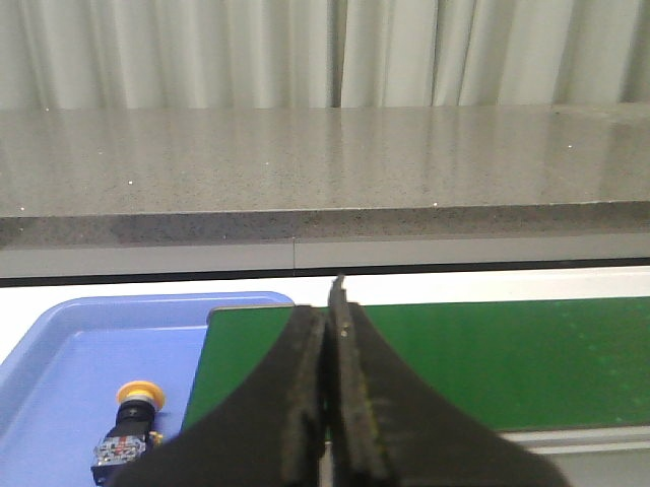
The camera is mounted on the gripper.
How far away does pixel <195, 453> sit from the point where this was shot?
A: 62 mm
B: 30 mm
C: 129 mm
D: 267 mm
A
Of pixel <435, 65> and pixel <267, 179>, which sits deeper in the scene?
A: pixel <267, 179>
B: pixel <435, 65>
B
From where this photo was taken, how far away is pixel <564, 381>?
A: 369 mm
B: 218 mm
A
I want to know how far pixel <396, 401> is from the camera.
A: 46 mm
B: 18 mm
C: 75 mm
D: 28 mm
C
